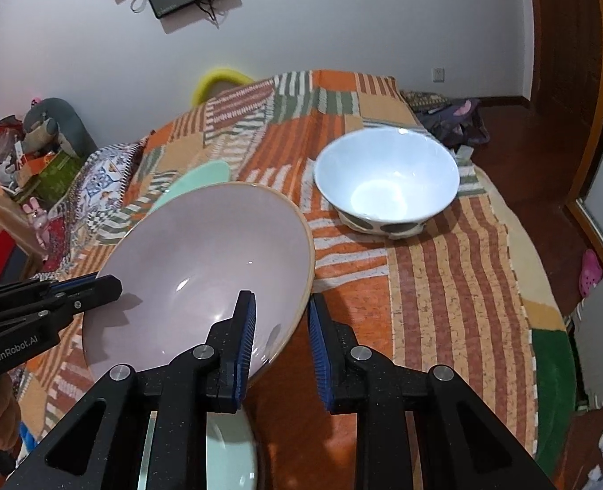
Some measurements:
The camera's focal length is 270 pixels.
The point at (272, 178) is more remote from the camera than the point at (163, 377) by 28.5 cm.
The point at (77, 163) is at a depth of 118.1 cm.
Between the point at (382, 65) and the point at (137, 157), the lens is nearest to the point at (137, 157).
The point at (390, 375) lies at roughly 6.8 cm from the camera.
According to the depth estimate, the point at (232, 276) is 18.4 cm from the camera.
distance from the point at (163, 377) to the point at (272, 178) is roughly 31.2 cm
